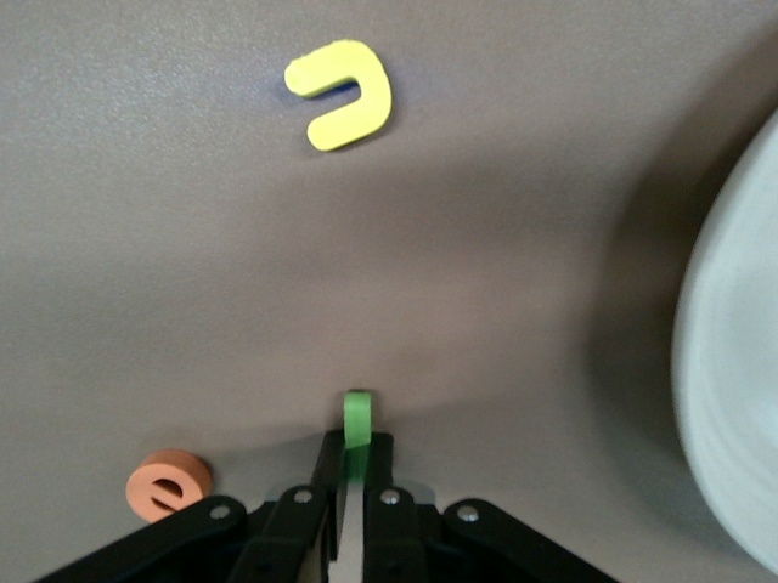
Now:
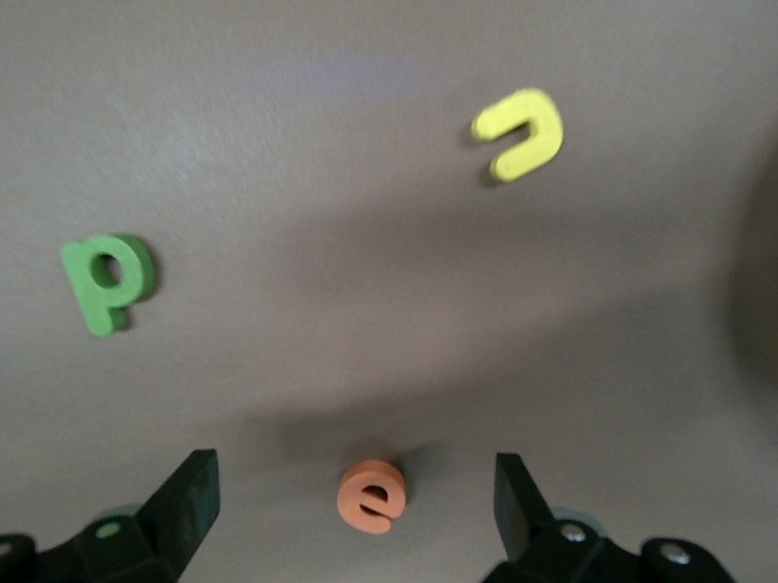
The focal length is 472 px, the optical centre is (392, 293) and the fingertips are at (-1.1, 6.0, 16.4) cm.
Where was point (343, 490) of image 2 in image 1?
[133, 479]
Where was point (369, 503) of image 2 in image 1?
[161, 497]
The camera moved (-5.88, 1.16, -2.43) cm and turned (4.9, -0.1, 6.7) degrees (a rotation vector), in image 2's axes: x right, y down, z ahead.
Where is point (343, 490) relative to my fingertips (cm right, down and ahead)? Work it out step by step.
In image 1: (133, 479)
Lens distortion: small
With the camera's turn undone = (133, 479) rotated by (-4.9, 0.1, -6.7) degrees = (150, 558)
Shift in x = 150 - 343 = -193 px
Pixels from centre = 150 - 392 = -242 px
Depth = (focal length * move right - pixels from centre * move ahead) / shift = (472 * (-5.88) - (-242) * (-2.43)) / (-193) = (-2775.36 - 588.06) / (-193) = -3363.42 / (-193) = 17.4 cm
Right of the camera = (x - centre x) * depth / focal length = (343 - 392) * 17.4 / 472 = -1.8 cm
Down from the camera = (y - centre y) * depth / focal length = (490 - 293) * 17.4 / 472 = 7.3 cm
Offset = (right, down, depth) - fingertips = (-1.8, 7.3, 17.4) - (-1.1, 6.0, 16.4) = (-0.7, 1.3, 1.0) cm
Would closing now pinch that exact spot? maybe
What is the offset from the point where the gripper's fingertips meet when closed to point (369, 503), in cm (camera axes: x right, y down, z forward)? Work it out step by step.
In image 1: (161, 497)
Lens distortion: small
With the camera's turn undone = (161, 497) rotated by (-4.9, 0.1, -6.7) degrees = (181, 574)
Shift in x = 181 - 369 = -188 px
Pixels from centre = 181 - 392 = -211 px
Depth = (focal length * move right - pixels from centre * move ahead) / shift = (472 * (-5.88) - (-211) * (-2.43)) / (-188) = (-2775.36 - 512.73) / (-188) = -3288.09 / (-188) = 17.5 cm
Right of the camera = (x - centre x) * depth / focal length = (369 - 392) * 17.5 / 472 = -0.9 cm
Down from the camera = (y - centre y) * depth / focal length = (503 - 293) * 17.5 / 472 = 7.8 cm
Offset = (right, down, depth) - fingertips = (-0.9, 7.8, 17.5) - (-1.1, 6.0, 16.4) = (0.2, 1.8, 1.1) cm
Would closing now pinch that exact spot? no
